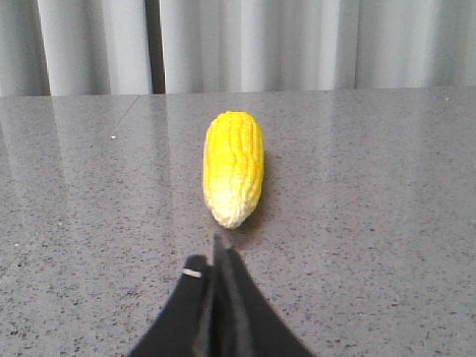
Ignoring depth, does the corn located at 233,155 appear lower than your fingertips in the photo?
No.

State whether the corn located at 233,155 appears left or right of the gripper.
Should be right.

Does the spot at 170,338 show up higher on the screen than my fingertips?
No.

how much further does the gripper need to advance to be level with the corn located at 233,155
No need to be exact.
Estimated 10 inches.

